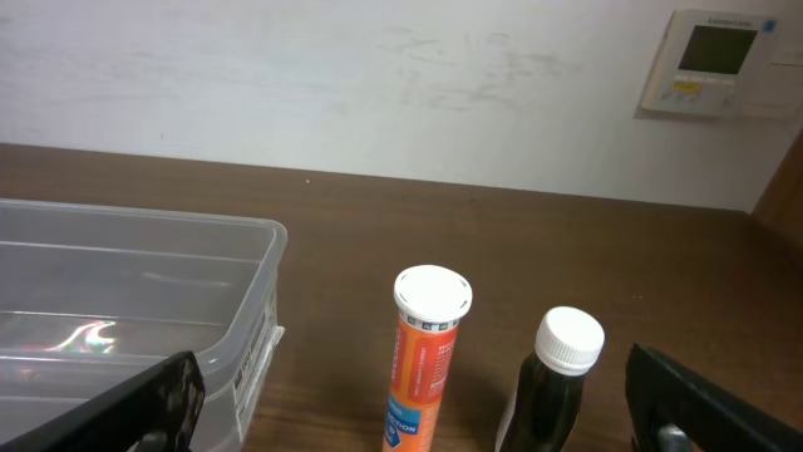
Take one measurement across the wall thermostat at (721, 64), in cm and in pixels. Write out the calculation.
Actual span ≈ 13.7 cm
Edge pixels: (656, 57), (757, 68)
Span in pixels = √((757 − 656)² + (68 − 57)²) = 102 px
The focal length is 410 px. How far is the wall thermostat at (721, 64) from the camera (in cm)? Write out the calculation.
Distance = focal length × actual span ÷ span in pixels = 410 × 13.7 ÷ 102 = 55.1 cm
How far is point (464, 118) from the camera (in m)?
0.592
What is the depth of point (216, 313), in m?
0.326
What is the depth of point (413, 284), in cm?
17.7
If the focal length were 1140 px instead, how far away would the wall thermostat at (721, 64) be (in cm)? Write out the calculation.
Distance = focal length × actual span ÷ span in pixels = 1140 × 13.7 ÷ 102 = 153.1 cm
